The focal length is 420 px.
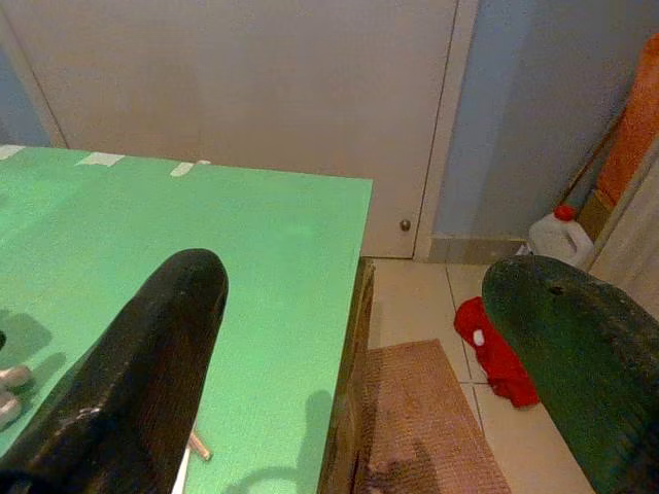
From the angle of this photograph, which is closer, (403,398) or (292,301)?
(292,301)

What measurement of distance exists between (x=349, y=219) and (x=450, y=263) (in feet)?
2.353

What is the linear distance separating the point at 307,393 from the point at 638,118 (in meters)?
0.766

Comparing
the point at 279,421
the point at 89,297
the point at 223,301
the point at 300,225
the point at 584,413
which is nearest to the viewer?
the point at 584,413

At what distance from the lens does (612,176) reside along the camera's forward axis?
80.0 centimetres

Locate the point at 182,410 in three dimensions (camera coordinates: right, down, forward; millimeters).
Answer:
(-26, 30, 75)

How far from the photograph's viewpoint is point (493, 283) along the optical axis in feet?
0.324

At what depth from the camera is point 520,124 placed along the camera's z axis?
2.840 ft

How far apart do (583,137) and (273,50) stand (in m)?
0.663

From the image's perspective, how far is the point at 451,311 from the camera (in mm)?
1015

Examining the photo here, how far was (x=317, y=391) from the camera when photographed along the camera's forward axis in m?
0.283

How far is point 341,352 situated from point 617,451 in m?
0.251

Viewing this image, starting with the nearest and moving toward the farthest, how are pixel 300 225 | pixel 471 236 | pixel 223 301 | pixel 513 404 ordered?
1. pixel 223 301
2. pixel 300 225
3. pixel 513 404
4. pixel 471 236

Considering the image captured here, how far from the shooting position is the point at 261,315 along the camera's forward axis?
1.105 ft

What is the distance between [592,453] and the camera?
0.236ft

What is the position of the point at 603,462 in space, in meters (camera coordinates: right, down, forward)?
(0.046, 0.037, 0.070)

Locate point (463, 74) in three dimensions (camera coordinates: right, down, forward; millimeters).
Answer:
(270, -332, 820)

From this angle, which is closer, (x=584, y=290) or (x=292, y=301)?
(x=584, y=290)

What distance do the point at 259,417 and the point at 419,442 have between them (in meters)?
0.613

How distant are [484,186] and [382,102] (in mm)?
310

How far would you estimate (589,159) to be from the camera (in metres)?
0.868

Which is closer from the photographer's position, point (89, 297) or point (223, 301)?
point (223, 301)

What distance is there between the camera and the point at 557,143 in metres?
0.881
